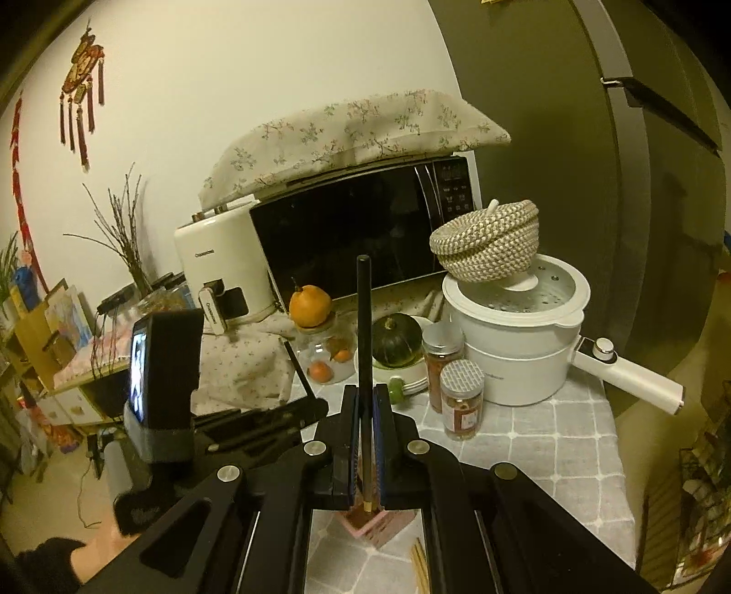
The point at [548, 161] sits 0.437 m from the camera.
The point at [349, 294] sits 0.586 m from the camera.
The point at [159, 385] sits 0.092 m from the camera.
